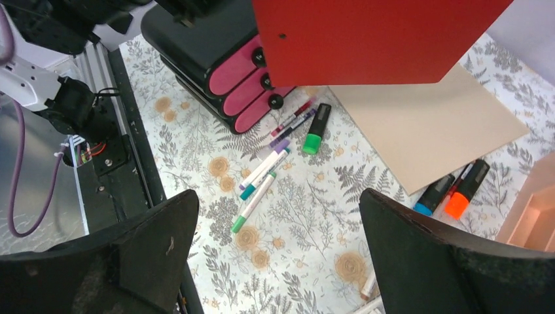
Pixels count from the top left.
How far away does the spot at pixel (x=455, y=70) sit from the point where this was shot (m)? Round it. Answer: Around 0.53 m.
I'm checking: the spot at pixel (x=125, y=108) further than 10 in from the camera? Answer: Yes.
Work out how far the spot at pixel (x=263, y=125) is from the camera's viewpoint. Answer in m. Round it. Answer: Around 0.56 m.
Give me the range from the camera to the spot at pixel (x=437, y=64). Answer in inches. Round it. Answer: Around 14 in.
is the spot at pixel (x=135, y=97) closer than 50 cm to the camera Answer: No.
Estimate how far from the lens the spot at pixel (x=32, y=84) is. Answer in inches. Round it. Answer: Around 17 in.
